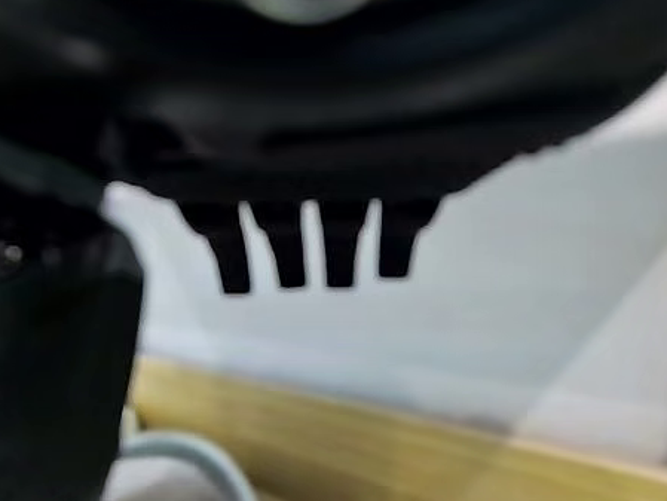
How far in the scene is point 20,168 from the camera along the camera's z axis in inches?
2.50

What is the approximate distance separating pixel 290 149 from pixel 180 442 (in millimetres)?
211

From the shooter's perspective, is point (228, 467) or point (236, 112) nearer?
point (236, 112)

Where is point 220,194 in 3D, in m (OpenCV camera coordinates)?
(-0.018, -0.009, 0.073)

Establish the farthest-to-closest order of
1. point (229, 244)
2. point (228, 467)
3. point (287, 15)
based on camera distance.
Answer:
point (228, 467), point (229, 244), point (287, 15)

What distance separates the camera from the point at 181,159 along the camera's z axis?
0.207 ft

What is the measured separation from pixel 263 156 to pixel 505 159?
35 mm

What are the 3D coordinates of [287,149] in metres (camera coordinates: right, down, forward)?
(-0.006, -0.013, 0.061)

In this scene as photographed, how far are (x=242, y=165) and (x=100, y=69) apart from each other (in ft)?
0.070

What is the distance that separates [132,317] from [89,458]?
1.07 inches

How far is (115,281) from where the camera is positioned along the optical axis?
0.075 metres

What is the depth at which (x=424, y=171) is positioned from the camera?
0.067 metres

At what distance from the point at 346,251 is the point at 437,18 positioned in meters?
0.084

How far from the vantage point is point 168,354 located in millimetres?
447

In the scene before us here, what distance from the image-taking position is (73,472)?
77 mm

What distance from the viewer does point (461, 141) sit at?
6.0cm

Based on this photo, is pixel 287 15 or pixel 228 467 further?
pixel 228 467

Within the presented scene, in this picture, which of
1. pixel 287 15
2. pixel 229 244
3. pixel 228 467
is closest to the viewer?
pixel 287 15

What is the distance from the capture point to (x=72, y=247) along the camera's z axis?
0.067 meters

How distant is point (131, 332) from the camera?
8.1cm

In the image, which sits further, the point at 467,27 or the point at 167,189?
the point at 167,189

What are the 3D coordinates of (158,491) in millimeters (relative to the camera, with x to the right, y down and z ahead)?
(-89, 122, 217)

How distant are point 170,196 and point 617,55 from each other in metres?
0.064
